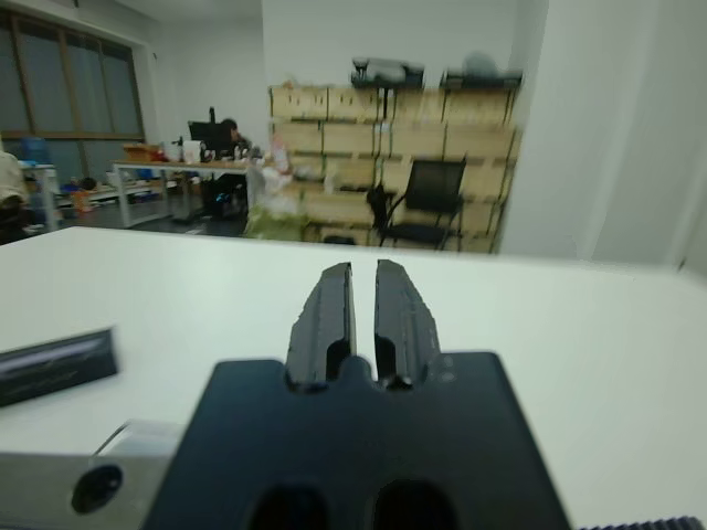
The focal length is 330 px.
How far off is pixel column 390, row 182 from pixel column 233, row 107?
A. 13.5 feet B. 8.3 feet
B. 8.3 feet
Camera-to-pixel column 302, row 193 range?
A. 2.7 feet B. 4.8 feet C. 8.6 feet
C. 8.6 feet
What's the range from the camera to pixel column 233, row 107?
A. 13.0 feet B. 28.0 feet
A. 13.0 feet
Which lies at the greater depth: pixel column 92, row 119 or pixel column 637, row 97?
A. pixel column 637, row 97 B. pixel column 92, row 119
B. pixel column 92, row 119
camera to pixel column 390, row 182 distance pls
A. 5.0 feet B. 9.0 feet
B. 9.0 feet
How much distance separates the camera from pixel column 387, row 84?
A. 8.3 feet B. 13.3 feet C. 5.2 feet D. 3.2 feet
A. 8.3 feet
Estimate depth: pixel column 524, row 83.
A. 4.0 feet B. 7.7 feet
B. 7.7 feet
